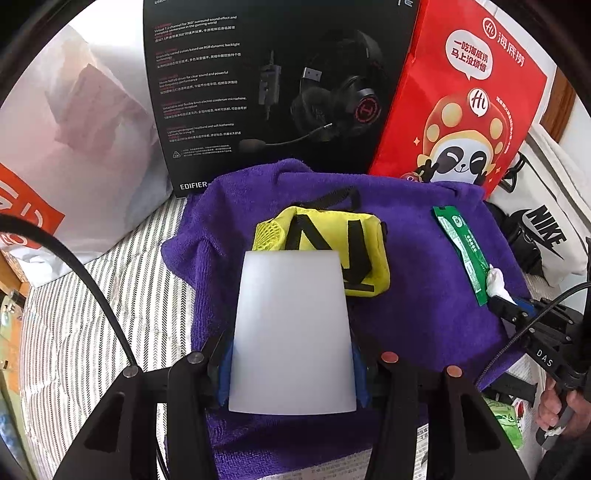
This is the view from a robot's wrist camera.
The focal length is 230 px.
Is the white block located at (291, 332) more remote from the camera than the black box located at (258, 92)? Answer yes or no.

no

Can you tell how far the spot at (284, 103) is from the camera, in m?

The distance between the lens and the spot at (284, 103) is 0.153 m.

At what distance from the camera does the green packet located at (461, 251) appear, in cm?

The range from the camera to the green packet located at (461, 251) is 20.1 cm.

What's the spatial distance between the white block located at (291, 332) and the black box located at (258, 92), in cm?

The actual distance between the white block located at (291, 332) and the black box located at (258, 92) is close to 16.9 cm.

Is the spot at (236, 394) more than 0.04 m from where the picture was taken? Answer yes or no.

yes

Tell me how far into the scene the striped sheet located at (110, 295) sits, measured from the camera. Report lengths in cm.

The estimated depth of the striped sheet located at (110, 295) from the camera is 15.2 cm.

